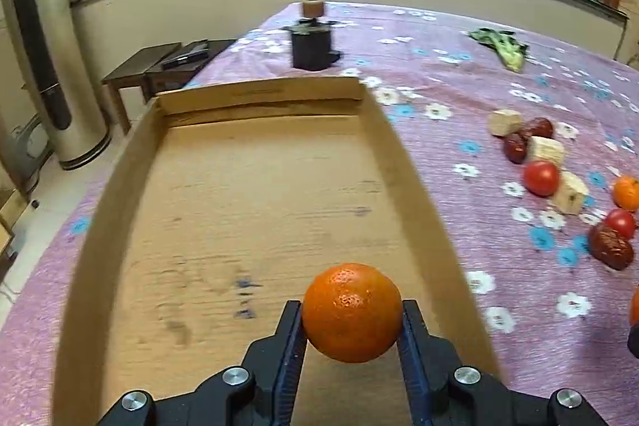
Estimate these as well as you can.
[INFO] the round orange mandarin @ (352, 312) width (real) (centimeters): 3.3
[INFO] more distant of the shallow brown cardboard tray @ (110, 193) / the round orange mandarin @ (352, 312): shallow brown cardboard tray
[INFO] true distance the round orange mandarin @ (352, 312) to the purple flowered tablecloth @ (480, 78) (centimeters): 42.2
